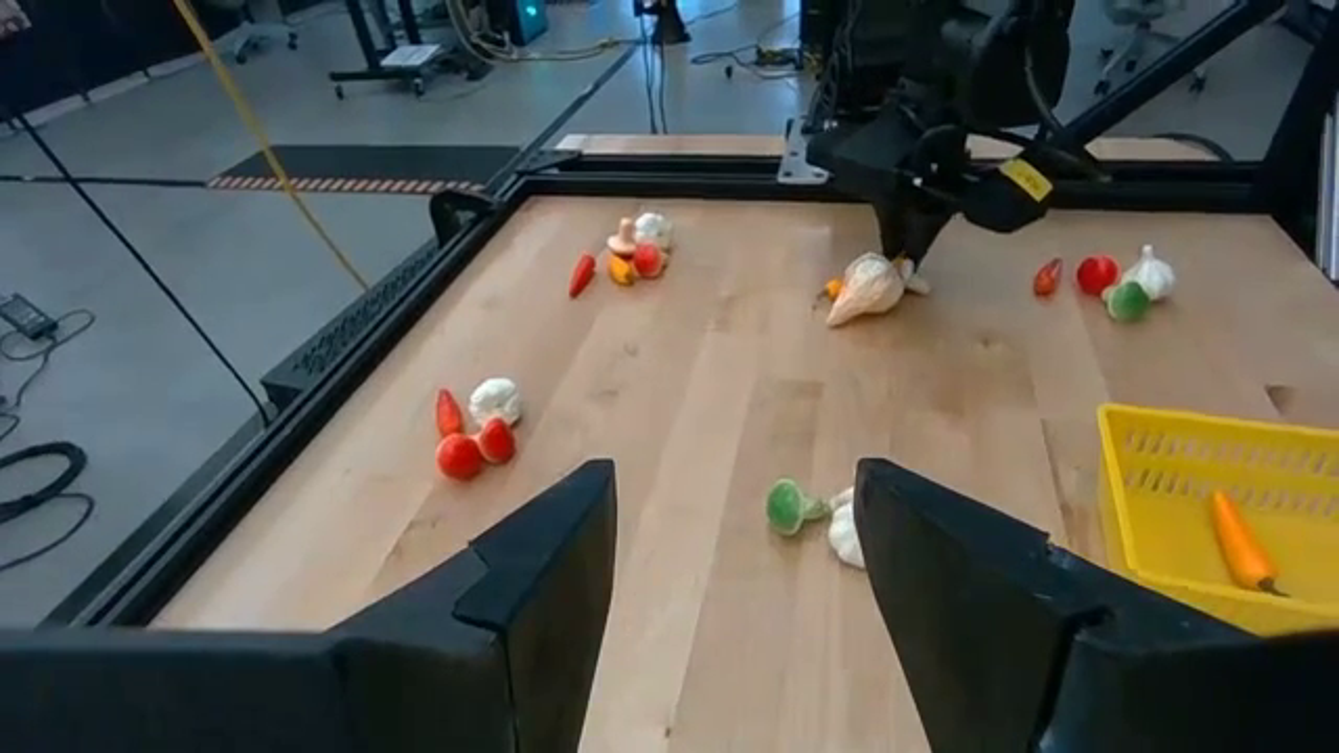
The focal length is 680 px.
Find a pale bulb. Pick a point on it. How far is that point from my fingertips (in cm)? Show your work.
Where the fingertips would meet: pixel (737, 502), depth ≈ 11.0 cm
Pale bulb: pixel (869, 289), depth ≈ 51.7 cm
Ahead = object depth - fingertip depth = 51.7 - 11.0 = 40.7 cm
Right of the fingertips ≈ 13.8 cm
Down from the fingertips ≈ -9.1 cm
Distance = √(ahead² + right² + down²) = √(40.7² + 13.8² + (-9.1)²) = 43.9 cm
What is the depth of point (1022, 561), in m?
0.071
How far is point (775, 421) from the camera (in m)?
0.457
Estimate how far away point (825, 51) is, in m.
0.619
